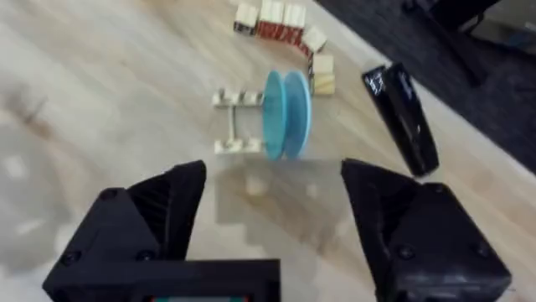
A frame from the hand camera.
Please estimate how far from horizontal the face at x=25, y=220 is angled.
0 deg
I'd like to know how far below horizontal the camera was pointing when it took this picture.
82 deg
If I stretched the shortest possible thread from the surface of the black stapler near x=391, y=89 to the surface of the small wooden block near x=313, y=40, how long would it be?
0.077 meters
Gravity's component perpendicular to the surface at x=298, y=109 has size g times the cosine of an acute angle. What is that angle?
75 deg
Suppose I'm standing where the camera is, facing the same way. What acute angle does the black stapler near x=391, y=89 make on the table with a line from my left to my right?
62 deg
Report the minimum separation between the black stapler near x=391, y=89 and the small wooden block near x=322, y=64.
0.053 meters
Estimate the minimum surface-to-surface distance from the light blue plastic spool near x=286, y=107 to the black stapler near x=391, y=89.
0.129 meters
